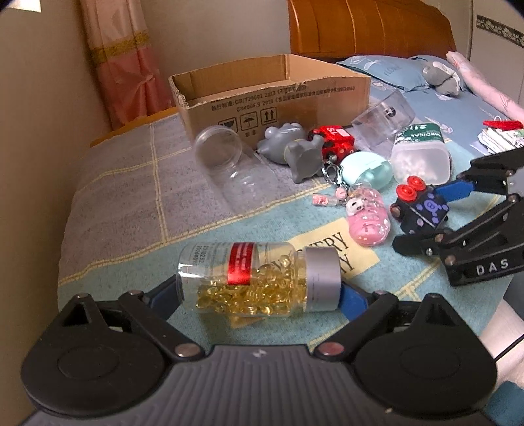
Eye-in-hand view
Prompt: A laser rangefinder at the camera fires one pulse that strikes both the bottle located at x=230, y=278 and the red toy car located at x=339, y=144. Does the reflection off the bottle located at x=230, y=278 come back earlier?
[A] no
[B] yes
Response: B

Prompt: Which wording, closer to or farther from, turns 'the grey toy located at x=284, y=145 is ___ the lens than the bottle located at x=230, y=278' into an incorrect statement?
[A] closer to
[B] farther from
Response: A

Prompt: If the items were listed from top to bottom as they appear in the image, would the red toy car located at x=339, y=144 come before the bottle located at x=230, y=278?
[A] no
[B] yes
Response: B

